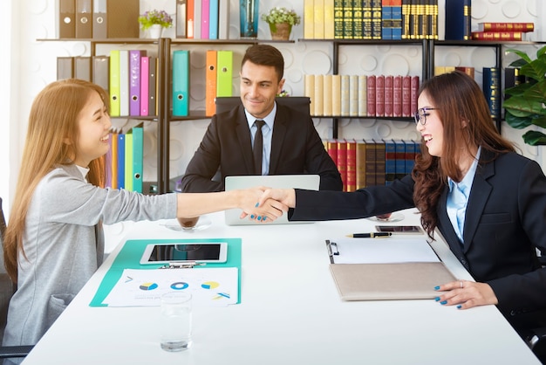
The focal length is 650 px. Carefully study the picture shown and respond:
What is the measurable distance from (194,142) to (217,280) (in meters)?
2.59

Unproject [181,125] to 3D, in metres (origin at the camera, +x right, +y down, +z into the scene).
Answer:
(-0.57, -0.36, 4.05)

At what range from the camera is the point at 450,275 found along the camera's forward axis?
1.55 meters

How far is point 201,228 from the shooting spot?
7.00 ft

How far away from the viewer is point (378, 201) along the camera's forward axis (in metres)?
2.08

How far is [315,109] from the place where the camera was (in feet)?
12.3

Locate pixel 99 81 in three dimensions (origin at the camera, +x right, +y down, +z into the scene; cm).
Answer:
(-101, -59, 376)

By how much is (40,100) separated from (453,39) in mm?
2662

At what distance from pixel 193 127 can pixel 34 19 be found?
3.83ft

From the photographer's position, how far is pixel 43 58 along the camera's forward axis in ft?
13.1

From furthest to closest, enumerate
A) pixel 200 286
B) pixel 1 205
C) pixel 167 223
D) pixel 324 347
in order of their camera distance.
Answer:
pixel 167 223 → pixel 1 205 → pixel 200 286 → pixel 324 347

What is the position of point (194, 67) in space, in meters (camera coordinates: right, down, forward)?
(-0.48, -0.70, 3.95)

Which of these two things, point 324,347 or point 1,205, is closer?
point 324,347

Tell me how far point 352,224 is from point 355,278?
70 cm

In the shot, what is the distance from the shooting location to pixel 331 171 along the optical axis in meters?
3.01

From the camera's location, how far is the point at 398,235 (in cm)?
204

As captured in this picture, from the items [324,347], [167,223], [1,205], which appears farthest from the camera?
[167,223]

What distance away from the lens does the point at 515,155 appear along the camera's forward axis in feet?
5.83

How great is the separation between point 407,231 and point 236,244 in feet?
1.85

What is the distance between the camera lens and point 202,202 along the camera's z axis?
1.88 m

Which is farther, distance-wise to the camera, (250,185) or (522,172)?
(250,185)

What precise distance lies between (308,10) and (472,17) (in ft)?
3.42

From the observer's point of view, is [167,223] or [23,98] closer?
[167,223]
